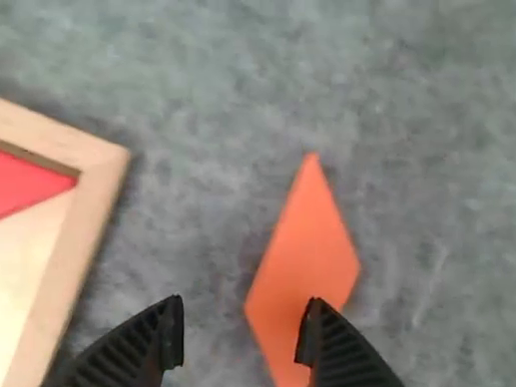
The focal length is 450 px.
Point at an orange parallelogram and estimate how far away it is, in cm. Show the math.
Pixel: (303, 249)
Endpoints: (258, 267), (344, 302)
Span in the image = √((344 - 258)² + (302 - 267)²) = 93 px
Physical span ≈ 2.8 cm
Distance = focal length · physical span / span in the image = 450 · 2.8 / 93 = 13.5 cm
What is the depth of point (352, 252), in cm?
13.4
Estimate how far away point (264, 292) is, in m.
0.133
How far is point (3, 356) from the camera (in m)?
0.133
